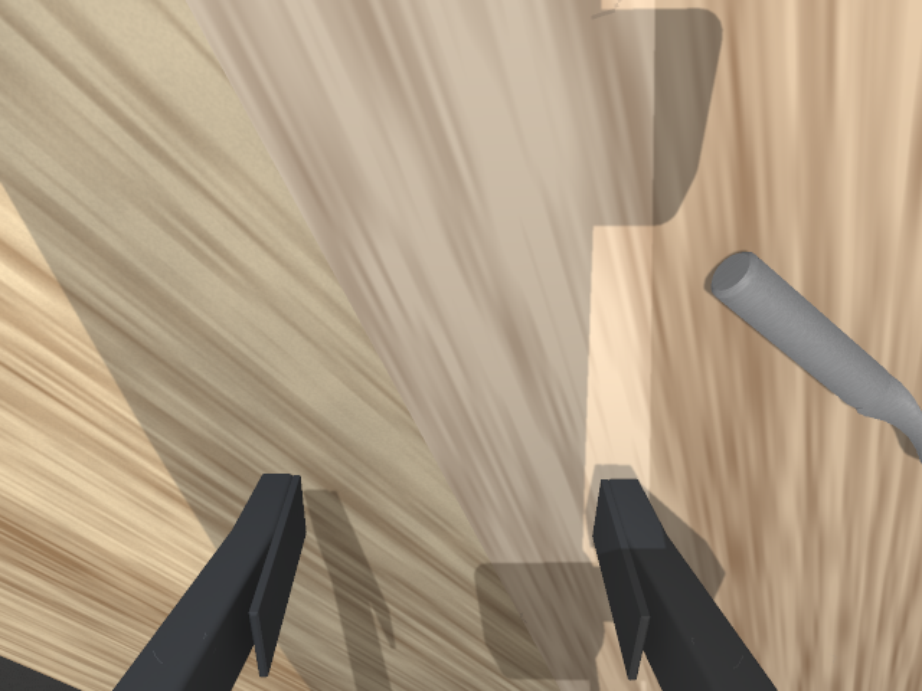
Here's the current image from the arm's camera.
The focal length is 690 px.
Need to align with the drill bit: what's my horizontal and vertical correction? No need to be exact. right 7 cm, then up 5 cm
How much approach distance remains between the fingertips and the point at (484,649)? No need to be exact. approximately 4 cm
What would it take, sideways and vertically, for the arm to point at the point at (846,554)? No need to be exact. right 11 cm, then down 3 cm
You're looking through the wrist camera. How would you move to aim straight at the point at (484,649)? No need to be exact. right 1 cm, then down 10 cm
In the wrist camera's image, what's the vertical gap between the point at (270,330) and the gripper's pointing direction? No need to be exact. up 5 cm
